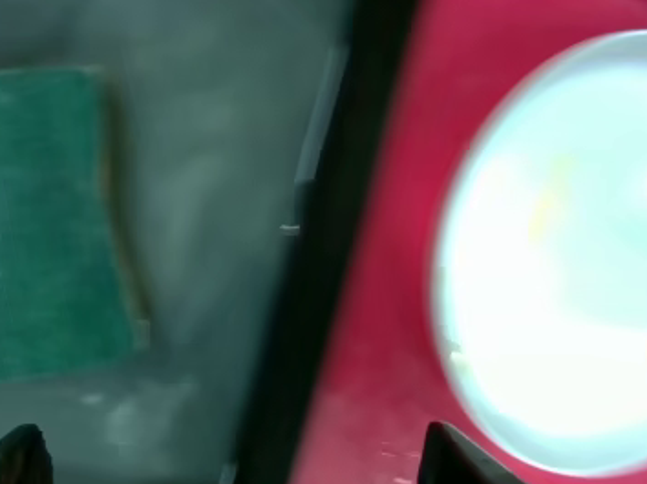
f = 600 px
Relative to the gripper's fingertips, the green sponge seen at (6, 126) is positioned 3 inches to the left, 1 inch up and 4 inches forward.
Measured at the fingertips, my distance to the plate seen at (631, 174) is 10 inches.
